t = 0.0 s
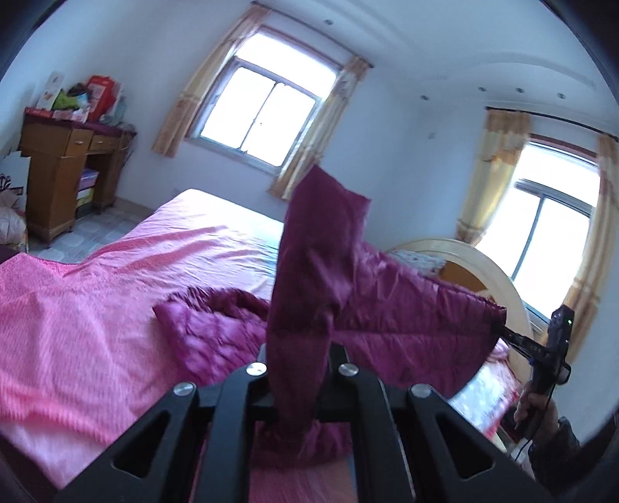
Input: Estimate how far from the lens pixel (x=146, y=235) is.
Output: 51 cm
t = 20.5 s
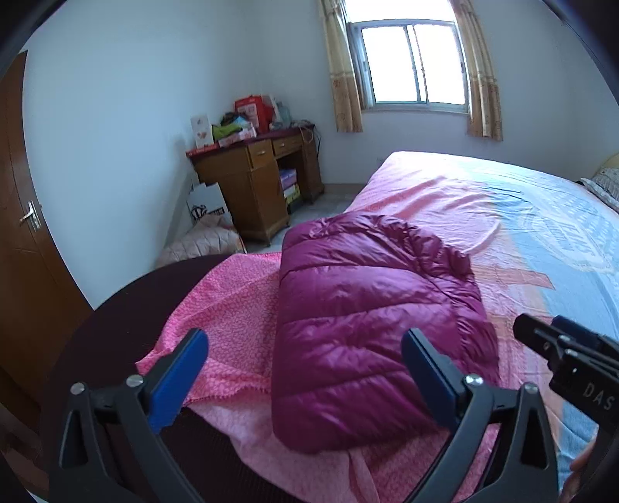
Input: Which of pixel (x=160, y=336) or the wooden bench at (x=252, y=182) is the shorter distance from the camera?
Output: pixel (x=160, y=336)
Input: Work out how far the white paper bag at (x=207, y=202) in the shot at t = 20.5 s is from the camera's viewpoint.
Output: 157 cm
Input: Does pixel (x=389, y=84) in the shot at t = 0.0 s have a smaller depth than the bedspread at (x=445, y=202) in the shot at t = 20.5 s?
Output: nope
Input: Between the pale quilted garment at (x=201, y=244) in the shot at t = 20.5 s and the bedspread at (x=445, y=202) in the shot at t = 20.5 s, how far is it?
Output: 130 cm
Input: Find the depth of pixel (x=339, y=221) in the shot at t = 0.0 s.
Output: 9 cm
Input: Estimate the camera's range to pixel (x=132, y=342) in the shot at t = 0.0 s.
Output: 24 cm
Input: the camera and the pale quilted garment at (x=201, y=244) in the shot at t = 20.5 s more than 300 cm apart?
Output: nope
